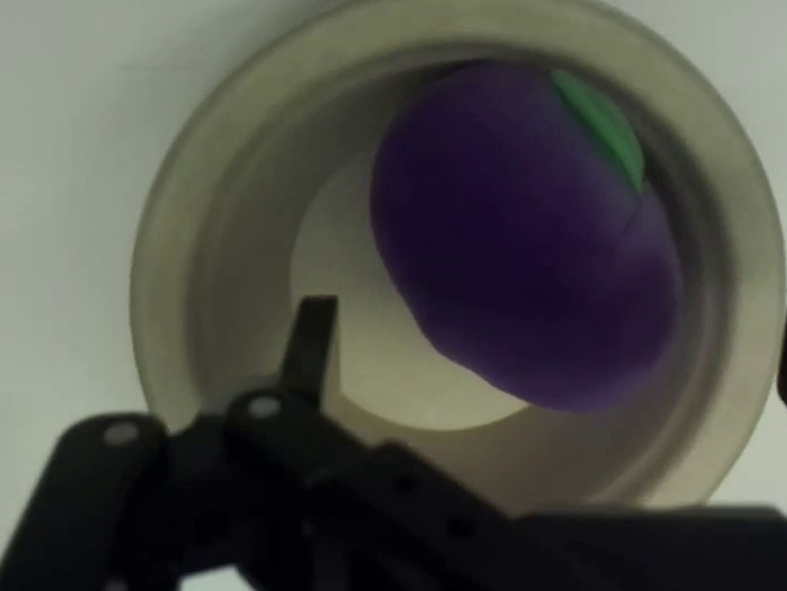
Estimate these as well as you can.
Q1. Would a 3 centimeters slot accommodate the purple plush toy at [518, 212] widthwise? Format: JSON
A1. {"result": false}

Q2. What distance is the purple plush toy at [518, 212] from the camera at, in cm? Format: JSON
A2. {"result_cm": 16.9}

